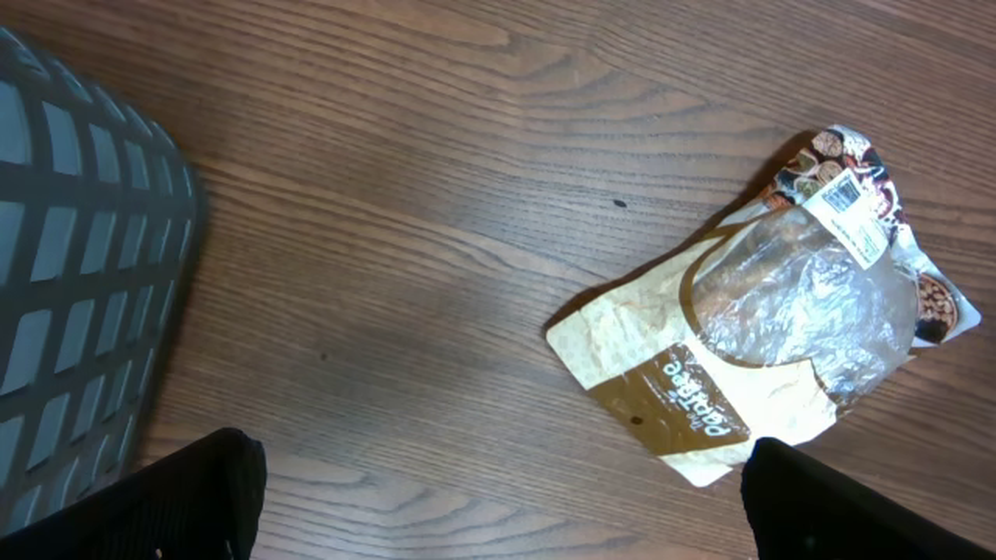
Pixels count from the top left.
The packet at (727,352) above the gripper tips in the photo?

Yes.

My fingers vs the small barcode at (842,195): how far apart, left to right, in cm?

Close to 19.7 centimetres right.

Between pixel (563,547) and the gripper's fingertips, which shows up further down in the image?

Pixel (563,547) is further down in the image.

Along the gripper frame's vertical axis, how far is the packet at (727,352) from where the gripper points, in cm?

It's 8.6 centimetres down in the gripper's frame.

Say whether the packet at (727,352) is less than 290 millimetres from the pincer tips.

yes

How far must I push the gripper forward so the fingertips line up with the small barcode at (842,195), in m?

Around 0.210 metres to go.

